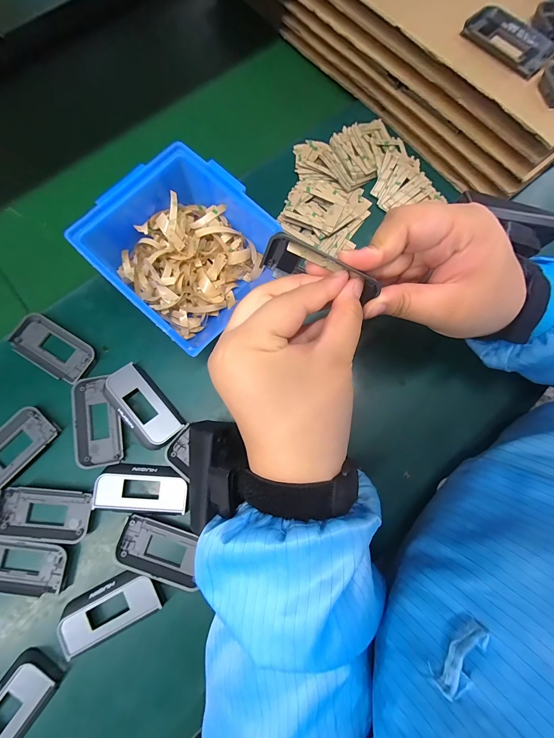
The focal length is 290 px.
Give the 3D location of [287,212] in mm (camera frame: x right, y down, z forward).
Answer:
(9, -156, 291)

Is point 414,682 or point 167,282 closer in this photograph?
point 414,682

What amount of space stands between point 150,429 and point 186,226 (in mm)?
179

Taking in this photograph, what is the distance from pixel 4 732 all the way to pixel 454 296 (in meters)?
0.42

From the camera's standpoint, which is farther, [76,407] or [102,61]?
[102,61]

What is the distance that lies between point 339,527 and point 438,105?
0.38 metres

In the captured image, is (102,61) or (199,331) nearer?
(199,331)

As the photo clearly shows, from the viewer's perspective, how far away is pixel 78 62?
483 millimetres

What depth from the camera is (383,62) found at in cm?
29.0

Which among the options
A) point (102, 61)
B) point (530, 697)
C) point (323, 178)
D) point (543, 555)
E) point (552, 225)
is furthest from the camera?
point (102, 61)

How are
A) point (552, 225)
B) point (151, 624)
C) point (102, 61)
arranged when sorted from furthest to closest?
point (102, 61), point (151, 624), point (552, 225)

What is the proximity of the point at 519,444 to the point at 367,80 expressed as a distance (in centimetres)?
38.4

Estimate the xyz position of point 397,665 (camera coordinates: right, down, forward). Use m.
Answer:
(0.060, 0.148, 0.148)

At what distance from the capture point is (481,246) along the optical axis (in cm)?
16.6

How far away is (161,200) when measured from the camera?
0.26 meters

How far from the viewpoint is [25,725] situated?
0.21 m

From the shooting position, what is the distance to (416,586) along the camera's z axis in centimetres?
17.4

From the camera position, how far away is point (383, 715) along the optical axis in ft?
0.46

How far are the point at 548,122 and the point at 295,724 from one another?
44.8cm

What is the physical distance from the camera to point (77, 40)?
0.46 m

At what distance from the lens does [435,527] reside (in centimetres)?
19.7

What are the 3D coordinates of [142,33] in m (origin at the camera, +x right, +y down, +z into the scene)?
(-0.208, -0.518, 0.448)

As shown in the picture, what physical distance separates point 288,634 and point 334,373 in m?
0.13
